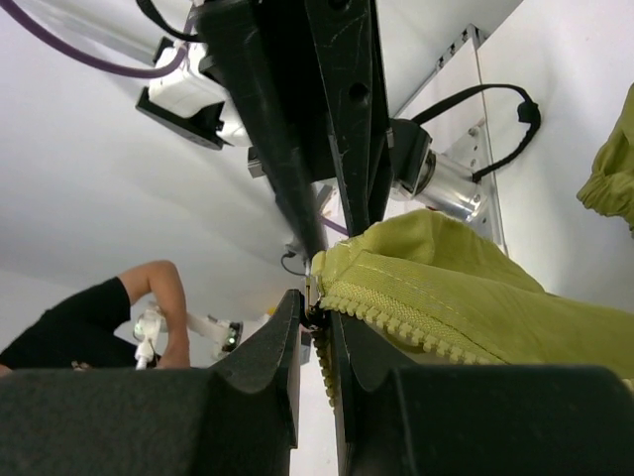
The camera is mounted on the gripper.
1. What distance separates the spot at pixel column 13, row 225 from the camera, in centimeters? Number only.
151
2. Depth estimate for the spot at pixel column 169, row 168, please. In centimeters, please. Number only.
115
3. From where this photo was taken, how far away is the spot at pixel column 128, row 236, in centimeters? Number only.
152
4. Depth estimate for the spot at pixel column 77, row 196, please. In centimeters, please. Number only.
132
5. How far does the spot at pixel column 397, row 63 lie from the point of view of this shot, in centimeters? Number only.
75
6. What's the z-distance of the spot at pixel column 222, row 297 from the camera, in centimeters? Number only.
195
